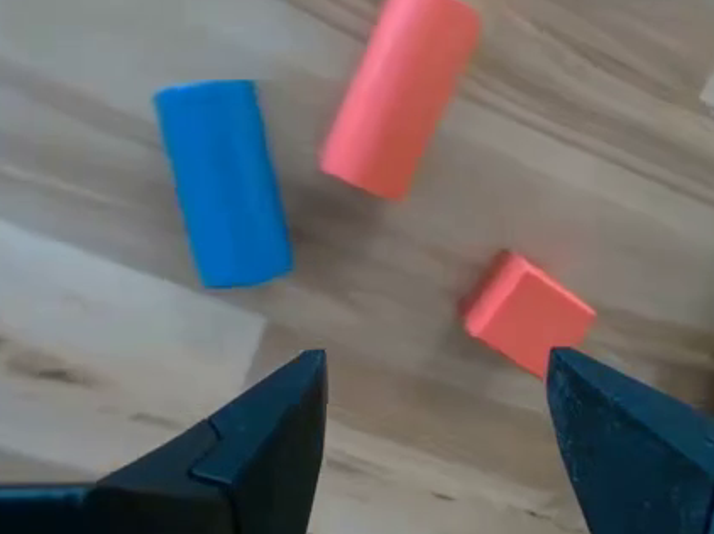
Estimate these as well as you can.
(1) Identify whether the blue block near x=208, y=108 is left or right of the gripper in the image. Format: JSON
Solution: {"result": "left"}
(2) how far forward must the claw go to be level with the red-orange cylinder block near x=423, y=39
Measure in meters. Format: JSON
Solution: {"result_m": 0.077}
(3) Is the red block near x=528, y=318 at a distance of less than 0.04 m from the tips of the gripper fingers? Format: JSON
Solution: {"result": false}
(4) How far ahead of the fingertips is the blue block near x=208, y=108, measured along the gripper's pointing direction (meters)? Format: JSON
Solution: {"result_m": 0.075}
